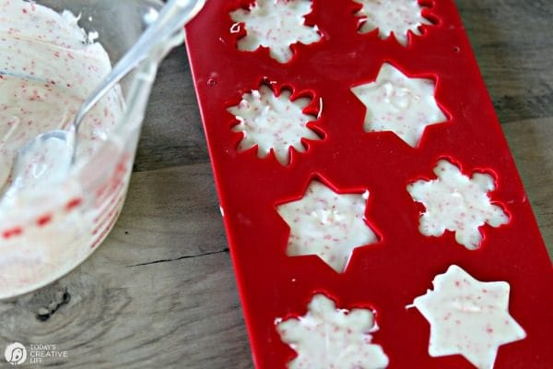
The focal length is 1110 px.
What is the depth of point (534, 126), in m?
0.488
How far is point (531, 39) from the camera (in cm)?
51.4
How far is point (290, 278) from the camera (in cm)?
42.9
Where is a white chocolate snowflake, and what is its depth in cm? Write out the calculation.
Position in the image: (456, 204)
Edge pixels: (410, 184), (506, 223)
Apparent size = √((506 − 410)² + (223 − 184)²) = 104 px
True size ≈ 4.2 cm
Depth = focal length × true size / apparent size = 1110 × 4.2 / 104 = 44.8 cm
